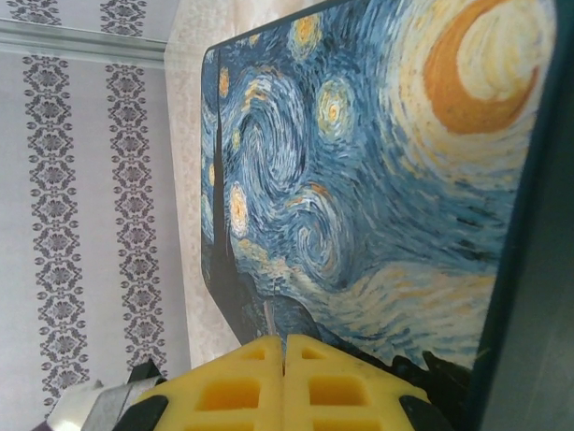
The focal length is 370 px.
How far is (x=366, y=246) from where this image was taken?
8.1 cm

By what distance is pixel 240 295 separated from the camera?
0.518 feet

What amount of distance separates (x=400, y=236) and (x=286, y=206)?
4.9 cm

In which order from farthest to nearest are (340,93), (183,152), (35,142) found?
(35,142) → (183,152) → (340,93)

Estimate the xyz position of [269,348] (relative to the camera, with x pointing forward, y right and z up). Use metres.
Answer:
(0.082, -0.004, -0.030)

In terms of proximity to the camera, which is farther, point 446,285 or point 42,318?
point 42,318

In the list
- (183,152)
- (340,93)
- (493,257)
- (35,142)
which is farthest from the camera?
(35,142)

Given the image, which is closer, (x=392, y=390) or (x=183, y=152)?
(x=392, y=390)

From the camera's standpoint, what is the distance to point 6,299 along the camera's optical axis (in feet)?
1.97

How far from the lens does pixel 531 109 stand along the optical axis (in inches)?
1.93

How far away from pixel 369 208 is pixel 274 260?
54mm

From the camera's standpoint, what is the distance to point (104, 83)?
2.294ft

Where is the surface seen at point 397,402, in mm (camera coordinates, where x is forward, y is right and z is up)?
(62, 19, -31)

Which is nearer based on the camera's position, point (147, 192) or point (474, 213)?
point (474, 213)

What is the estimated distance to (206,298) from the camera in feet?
1.72

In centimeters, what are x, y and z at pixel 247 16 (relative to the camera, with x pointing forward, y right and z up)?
(32.2, -3.5, 17.6)

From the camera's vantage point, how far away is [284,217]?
0.381 feet

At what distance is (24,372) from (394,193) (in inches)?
29.49

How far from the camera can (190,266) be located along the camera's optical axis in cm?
60.6

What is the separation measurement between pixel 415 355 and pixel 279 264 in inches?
2.33

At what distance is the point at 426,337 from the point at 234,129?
0.367ft

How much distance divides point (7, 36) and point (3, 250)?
0.36 m

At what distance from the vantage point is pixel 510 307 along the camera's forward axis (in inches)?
2.14
